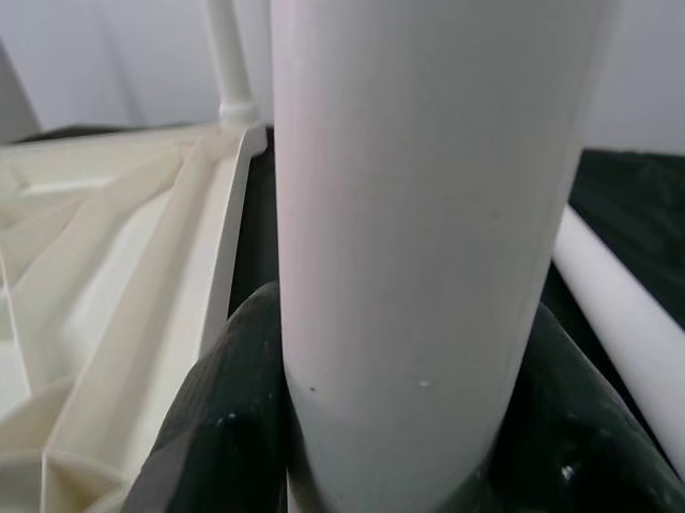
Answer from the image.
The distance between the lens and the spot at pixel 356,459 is 5.8 cm.
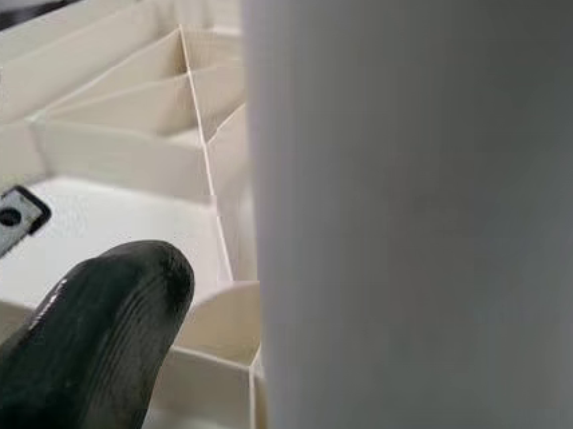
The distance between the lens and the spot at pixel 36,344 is 6.3 cm.
